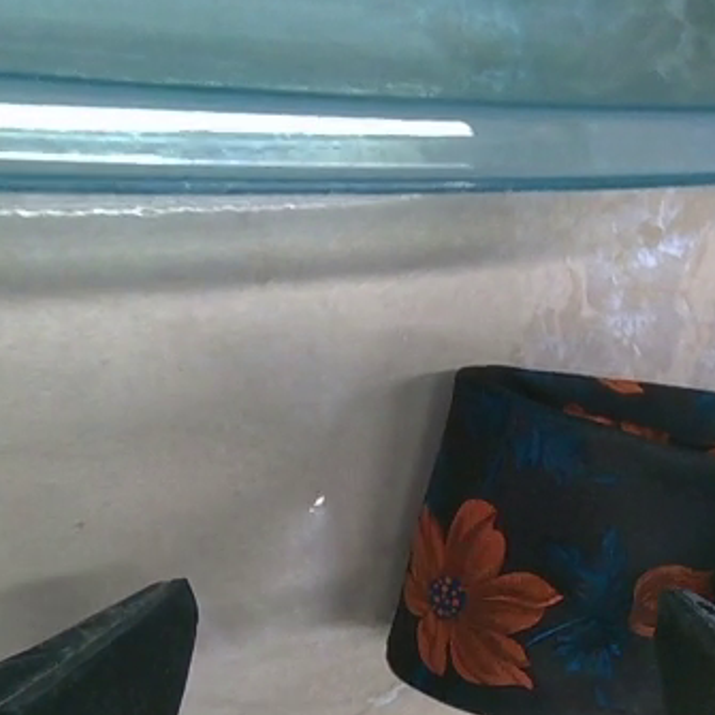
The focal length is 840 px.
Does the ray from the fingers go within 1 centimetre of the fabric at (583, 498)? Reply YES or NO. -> NO
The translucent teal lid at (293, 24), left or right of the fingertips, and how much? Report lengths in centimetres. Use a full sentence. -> The left/right displacement of the translucent teal lid at (293, 24) relative to the tool tip is 2.8 centimetres left.
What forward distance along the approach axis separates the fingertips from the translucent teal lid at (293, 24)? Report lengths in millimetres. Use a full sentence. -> Along where the gripper points, the separation between its tips and the translucent teal lid at (293, 24) is 105 millimetres.
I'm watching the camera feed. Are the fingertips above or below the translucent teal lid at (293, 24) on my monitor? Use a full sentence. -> The fingertips appear below the translucent teal lid at (293, 24) in the frame.
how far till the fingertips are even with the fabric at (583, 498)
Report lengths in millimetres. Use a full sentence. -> Ignoring sideways offset, the fabric at (583, 498) is ahead of the fingertips along the gripper's pointing direction by 26 millimetres.
